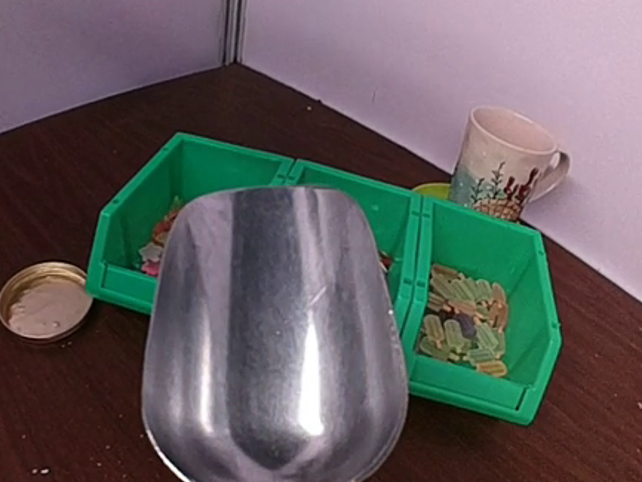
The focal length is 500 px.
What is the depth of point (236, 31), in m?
0.834
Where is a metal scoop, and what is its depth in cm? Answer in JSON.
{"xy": [276, 395], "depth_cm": 12.0}
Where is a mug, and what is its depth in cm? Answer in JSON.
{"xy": [513, 163], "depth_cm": 41.3}
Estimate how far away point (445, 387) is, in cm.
33.9
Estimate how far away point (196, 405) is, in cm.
11.3
